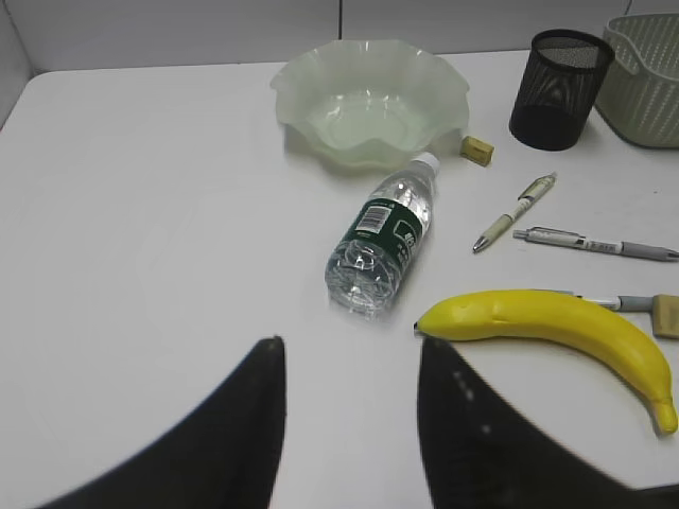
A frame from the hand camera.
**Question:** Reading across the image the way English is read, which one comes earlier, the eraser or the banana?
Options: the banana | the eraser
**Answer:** the banana

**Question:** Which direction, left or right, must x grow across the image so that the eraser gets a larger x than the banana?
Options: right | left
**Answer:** right

